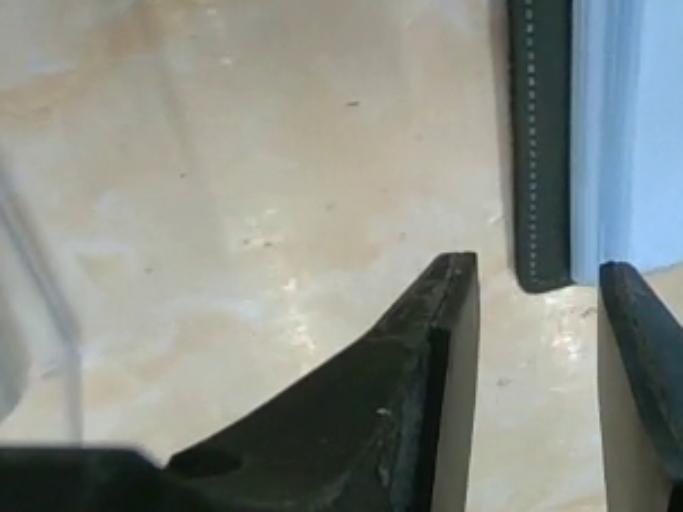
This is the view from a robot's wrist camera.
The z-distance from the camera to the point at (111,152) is 0.178 metres.
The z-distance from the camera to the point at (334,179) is 0.191 metres.
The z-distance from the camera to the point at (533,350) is 0.239 metres.
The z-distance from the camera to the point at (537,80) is 0.175 metres.
